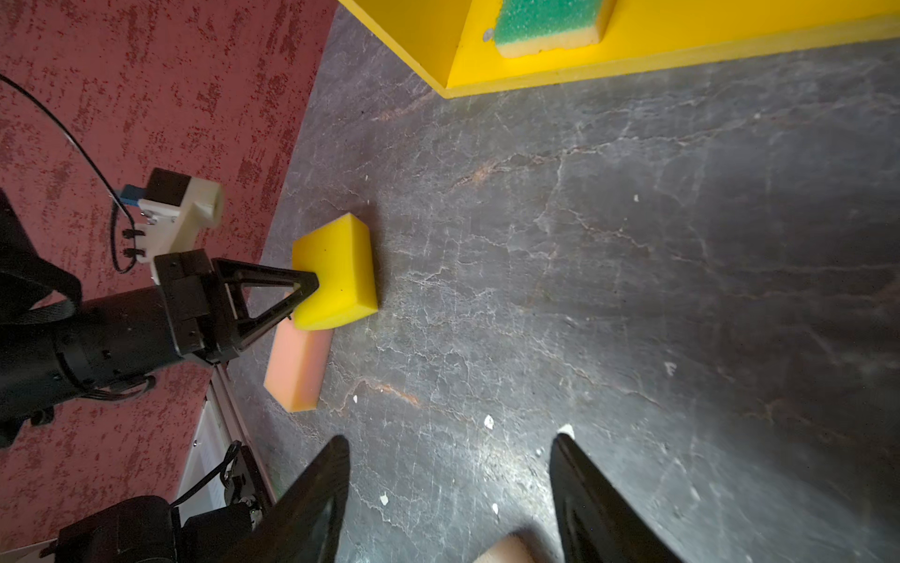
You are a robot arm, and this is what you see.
As seen in the frame, on which horizontal side of the fingertips is the yellow block at <333, 253>?
left
Compared with the yellow block at <333, 253>, is the green sponge on the right or the left in the picture?
right
Seen from the camera, does the green sponge appear closer or farther than the yellow block at <333, 253>?
closer
As seen in this image, should the gripper go up or down to move away from the green sponge?
down
As seen in the frame, should the green sponge be carried up or down to reach the yellow block at <333, 253>?
down
